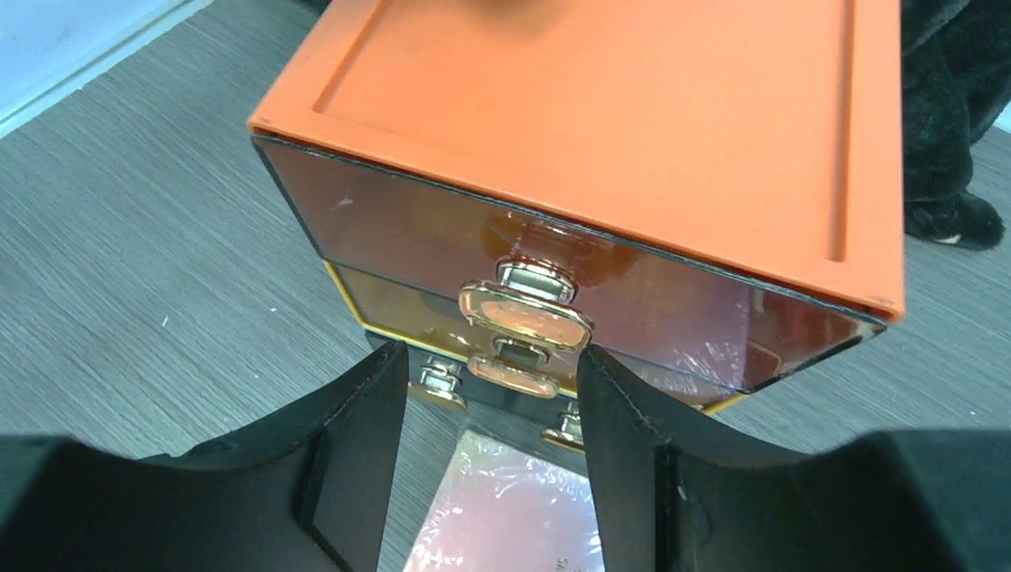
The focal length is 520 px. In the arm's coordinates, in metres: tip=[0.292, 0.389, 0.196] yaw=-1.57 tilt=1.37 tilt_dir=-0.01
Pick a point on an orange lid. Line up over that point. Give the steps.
Orange lid: pixel (682, 122)
Where the gripper would land: (485, 457)
Offset right in the image ~ 0.051 m
Offset up in the image ~ 0.049 m
Image right, in the arm's axes = (cos(yaw), sin(yaw)) = (cos(-1.57), sin(-1.57)) = (0.001, -1.000)
Image up, in the arm's axes = (-sin(yaw), cos(yaw)) = (1.000, 0.001)
Move = offset right * image right + offset up * image up = 0.051 * (0.001, -1.000) + 0.049 * (1.000, 0.001) = (0.049, -0.051) m
Target = tip + move = (0.292, 0.389) + (0.049, -0.051) = (0.341, 0.338) m
Length of the move = sqrt(0.049**2 + (-0.051)**2) = 0.071 m
Lined up to begin with (within 0.02 m)? 0.071 >= 0.02, so no
